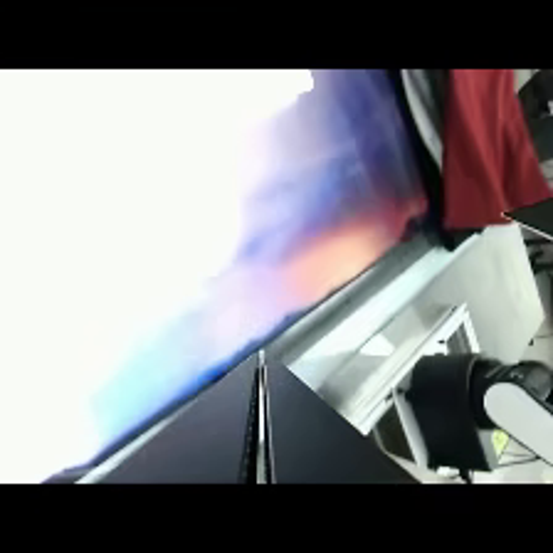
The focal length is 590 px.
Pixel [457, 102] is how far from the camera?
~78.4 cm
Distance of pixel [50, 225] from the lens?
~41.2 cm
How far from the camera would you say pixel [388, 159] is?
~76.7 cm
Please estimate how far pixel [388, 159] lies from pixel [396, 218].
~7.8 cm
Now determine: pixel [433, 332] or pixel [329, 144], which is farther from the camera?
pixel [433, 332]
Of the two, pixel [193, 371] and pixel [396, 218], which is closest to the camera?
pixel [193, 371]
